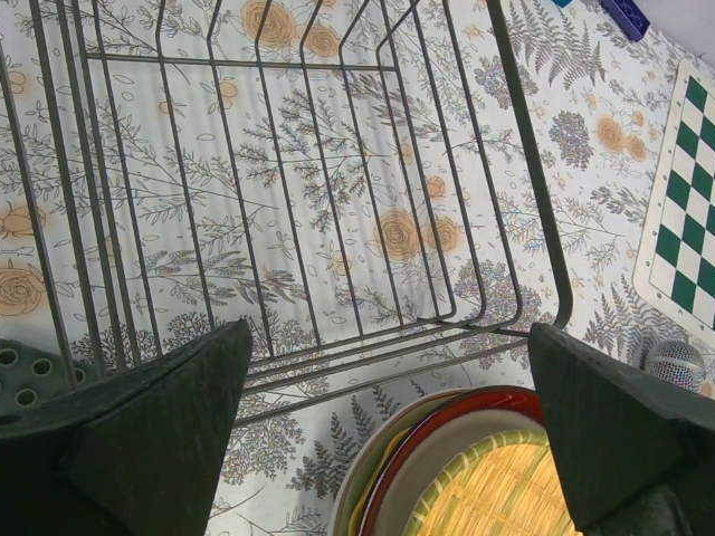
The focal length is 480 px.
<question>Please tell me whether pixel x=62, y=449 or pixel x=375, y=267 is farther from the camera. Format: JSON</question>
<answer>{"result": "pixel x=375, y=267"}</answer>
<question>Please tell me whether pixel x=575, y=79 or pixel x=160, y=297 is farther from the camera. Format: JSON</question>
<answer>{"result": "pixel x=575, y=79"}</answer>
<question>Please tell me whether pixel x=641, y=418 or pixel x=473, y=310 is farther from the camera. Format: JSON</question>
<answer>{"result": "pixel x=473, y=310"}</answer>
<question>How far into the scene is pixel x=230, y=57, counting from the camera (cm)? Format: JSON</question>
<answer>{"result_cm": 34.0}</answer>
<question>Judging from the image, how far is pixel x=641, y=418 from pixel x=230, y=57 (cm)? Format: JSON</question>
<answer>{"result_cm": 34.2}</answer>
<question>Please compute the straight-line distance between pixel x=160, y=297 and pixel x=575, y=79. Give it in cm. Format: JSON</question>
<answer>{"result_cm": 44.4}</answer>
